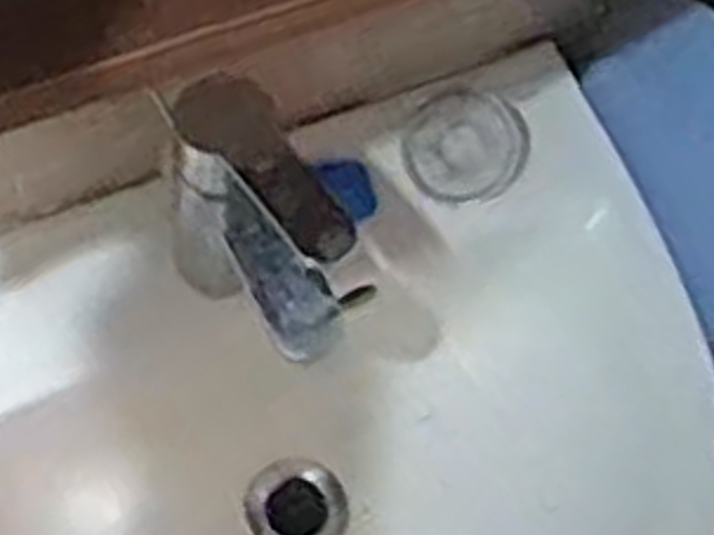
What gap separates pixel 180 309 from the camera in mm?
892

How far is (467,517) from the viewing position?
824mm

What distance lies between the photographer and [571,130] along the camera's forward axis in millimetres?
851

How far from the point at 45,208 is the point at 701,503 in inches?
15.27

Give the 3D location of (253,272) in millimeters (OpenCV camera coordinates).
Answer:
(-50, 2, 683)

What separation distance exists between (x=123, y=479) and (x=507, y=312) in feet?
0.822

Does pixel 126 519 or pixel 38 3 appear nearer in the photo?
pixel 38 3

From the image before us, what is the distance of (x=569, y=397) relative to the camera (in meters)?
0.824

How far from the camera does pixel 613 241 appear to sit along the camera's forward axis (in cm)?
83.3

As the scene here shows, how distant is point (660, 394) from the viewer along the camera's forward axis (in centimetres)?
79.7

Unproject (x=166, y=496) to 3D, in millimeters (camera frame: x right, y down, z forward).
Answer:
(-115, 137, 846)

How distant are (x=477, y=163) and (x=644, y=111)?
9.9 cm

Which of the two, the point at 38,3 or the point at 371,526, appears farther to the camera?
the point at 371,526

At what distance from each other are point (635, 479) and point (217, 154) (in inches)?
11.97

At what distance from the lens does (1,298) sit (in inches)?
30.12

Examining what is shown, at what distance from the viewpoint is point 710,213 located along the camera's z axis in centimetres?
80.7

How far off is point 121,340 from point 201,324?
5.1cm

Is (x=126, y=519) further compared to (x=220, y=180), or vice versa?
(x=126, y=519)

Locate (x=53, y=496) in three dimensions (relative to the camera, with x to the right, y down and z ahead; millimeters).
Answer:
(-175, 132, 809)

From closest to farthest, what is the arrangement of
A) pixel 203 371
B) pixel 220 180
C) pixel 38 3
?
pixel 38 3 < pixel 220 180 < pixel 203 371

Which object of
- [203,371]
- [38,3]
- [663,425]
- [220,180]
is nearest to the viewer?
[38,3]

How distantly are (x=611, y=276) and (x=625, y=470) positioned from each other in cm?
11.1

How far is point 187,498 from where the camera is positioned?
2.786 feet
